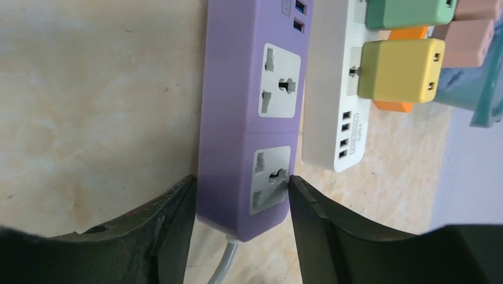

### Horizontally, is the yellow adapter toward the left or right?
Right

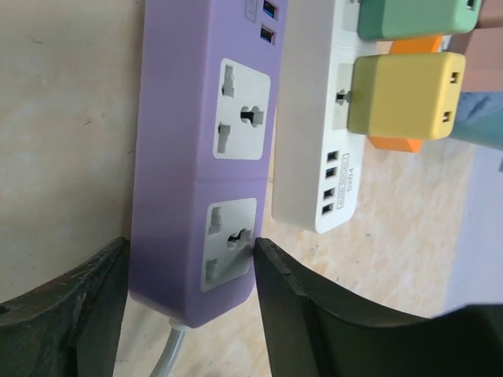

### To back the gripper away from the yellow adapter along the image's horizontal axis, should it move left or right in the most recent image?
Left

